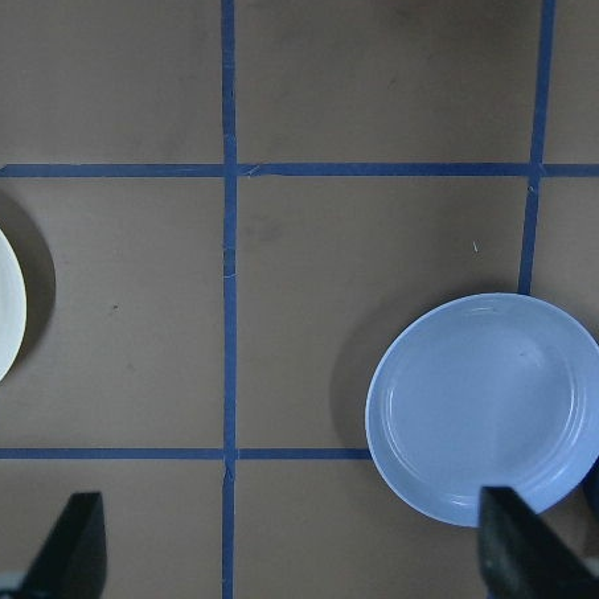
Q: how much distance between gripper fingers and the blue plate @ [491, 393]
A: 40.3 centimeters.
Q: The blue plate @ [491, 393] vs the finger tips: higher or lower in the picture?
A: Higher.
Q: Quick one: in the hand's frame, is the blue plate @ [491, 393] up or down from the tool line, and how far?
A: Down: 7.4 centimeters.
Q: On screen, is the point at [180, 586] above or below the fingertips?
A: Below.
